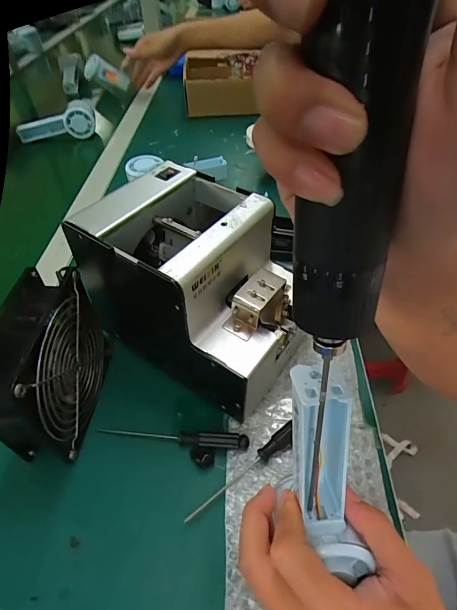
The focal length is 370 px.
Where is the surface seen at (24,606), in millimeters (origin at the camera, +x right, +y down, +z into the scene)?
(-136, 201, 248)

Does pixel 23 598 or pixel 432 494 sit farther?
pixel 432 494

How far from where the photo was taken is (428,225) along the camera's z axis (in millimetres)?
131

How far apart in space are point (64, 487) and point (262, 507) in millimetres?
164

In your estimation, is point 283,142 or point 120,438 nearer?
point 283,142

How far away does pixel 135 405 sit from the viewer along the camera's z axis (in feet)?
1.13

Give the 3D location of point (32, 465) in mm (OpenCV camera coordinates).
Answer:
(-163, 133, 308)

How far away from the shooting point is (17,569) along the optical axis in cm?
26.2

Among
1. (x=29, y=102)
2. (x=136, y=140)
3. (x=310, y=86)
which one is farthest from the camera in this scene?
(x=29, y=102)

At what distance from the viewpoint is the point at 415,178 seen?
0.12 metres

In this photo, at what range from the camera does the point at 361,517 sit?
8.75 inches

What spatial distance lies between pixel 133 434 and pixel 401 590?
0.22 m

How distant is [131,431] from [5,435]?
3.80 inches

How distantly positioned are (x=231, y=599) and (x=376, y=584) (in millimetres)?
97

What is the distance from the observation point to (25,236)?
114.2cm

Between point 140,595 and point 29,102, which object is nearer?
point 140,595

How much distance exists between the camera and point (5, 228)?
111.9cm

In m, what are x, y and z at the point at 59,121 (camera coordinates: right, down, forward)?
(-0.336, -0.364, 0.737)

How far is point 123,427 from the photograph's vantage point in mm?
330

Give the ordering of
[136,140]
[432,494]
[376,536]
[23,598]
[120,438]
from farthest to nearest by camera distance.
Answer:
[432,494] > [136,140] > [120,438] > [23,598] > [376,536]

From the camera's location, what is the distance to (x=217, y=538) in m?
0.27

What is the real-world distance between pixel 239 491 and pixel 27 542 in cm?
15.9

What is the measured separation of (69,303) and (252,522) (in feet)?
0.67
